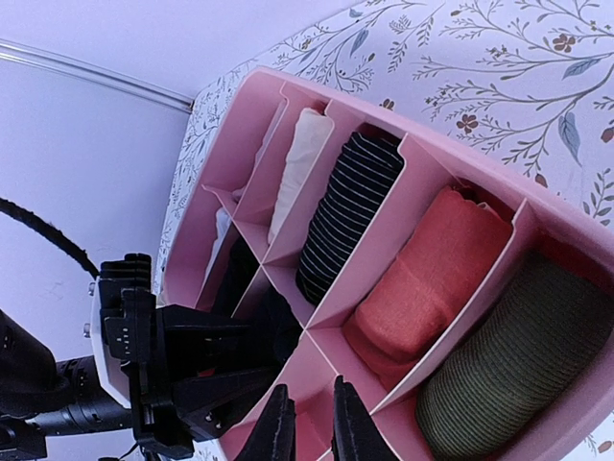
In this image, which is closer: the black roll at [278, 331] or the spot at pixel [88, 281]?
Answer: the black roll at [278, 331]
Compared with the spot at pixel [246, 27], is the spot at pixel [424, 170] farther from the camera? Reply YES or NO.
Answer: NO
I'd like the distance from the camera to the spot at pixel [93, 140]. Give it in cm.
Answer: 56.4 centimetres
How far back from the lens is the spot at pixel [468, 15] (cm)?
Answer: 19.3 centimetres
